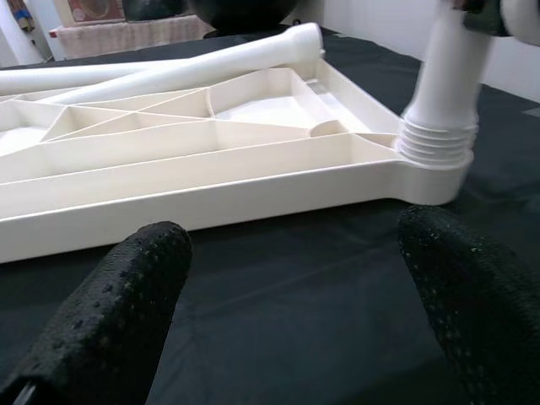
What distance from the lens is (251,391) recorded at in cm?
15.5

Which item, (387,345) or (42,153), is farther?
(42,153)

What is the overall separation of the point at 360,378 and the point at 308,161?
165 mm

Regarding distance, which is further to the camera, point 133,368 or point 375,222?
point 375,222

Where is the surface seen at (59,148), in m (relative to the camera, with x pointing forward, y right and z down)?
(0.302, -0.181, -0.043)

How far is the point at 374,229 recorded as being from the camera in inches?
9.24

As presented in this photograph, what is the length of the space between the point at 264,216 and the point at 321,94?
0.243 meters

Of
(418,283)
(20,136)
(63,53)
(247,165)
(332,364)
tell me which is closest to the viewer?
(418,283)

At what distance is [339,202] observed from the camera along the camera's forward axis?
0.259 meters

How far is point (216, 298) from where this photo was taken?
0.195 m

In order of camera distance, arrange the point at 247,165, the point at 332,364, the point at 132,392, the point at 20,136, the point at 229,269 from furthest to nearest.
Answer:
the point at 20,136 → the point at 247,165 → the point at 229,269 → the point at 332,364 → the point at 132,392

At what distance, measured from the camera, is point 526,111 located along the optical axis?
0.393 m

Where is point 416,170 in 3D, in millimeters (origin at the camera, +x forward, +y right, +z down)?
(243, 106, -19)

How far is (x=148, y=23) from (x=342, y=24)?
529 mm

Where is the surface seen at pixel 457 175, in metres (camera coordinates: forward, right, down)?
(0.246, 0.138, -0.015)

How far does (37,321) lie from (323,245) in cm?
17.2

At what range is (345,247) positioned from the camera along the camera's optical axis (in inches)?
8.77

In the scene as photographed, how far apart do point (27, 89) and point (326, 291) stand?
44.3 centimetres

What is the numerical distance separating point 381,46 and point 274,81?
34.9 cm

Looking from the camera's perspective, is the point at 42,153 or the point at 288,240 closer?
the point at 288,240

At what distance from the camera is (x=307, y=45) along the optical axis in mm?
432

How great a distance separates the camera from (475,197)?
10.16 inches

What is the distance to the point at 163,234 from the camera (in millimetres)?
86
